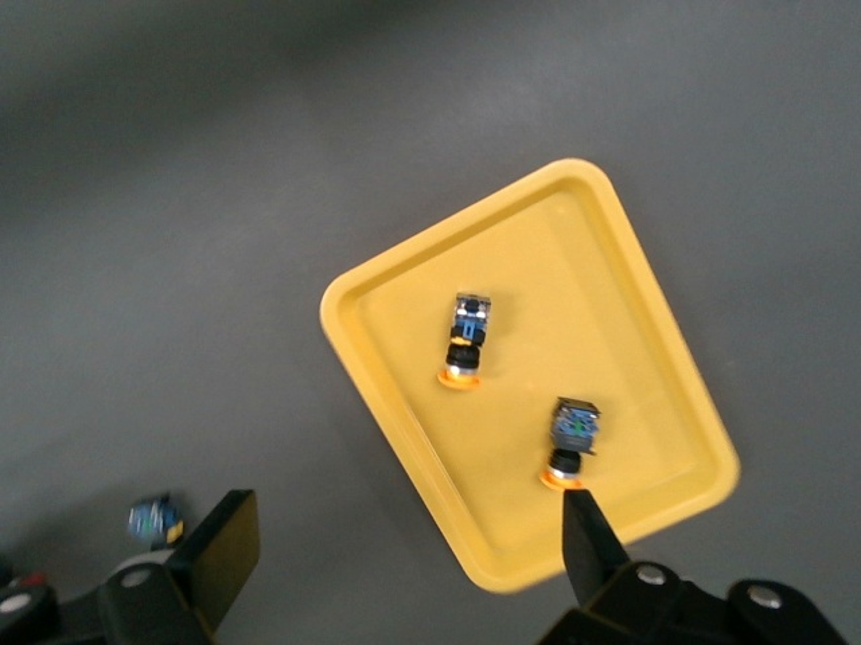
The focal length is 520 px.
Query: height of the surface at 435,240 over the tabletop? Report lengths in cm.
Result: Roughly 2.3 centimetres.
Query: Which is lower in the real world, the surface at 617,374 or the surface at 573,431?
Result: The surface at 617,374.
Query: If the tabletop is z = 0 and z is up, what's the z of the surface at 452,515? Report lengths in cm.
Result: Roughly 2.6 centimetres.
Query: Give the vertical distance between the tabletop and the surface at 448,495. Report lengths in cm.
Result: Roughly 1.6 centimetres.
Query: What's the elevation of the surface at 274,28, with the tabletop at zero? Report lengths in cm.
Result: Roughly 0.0 centimetres.
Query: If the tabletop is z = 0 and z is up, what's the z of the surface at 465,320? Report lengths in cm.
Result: Roughly 3.9 centimetres.
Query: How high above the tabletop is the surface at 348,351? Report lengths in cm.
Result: Roughly 3.1 centimetres.
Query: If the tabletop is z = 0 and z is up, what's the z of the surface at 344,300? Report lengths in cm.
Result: Roughly 2.2 centimetres.
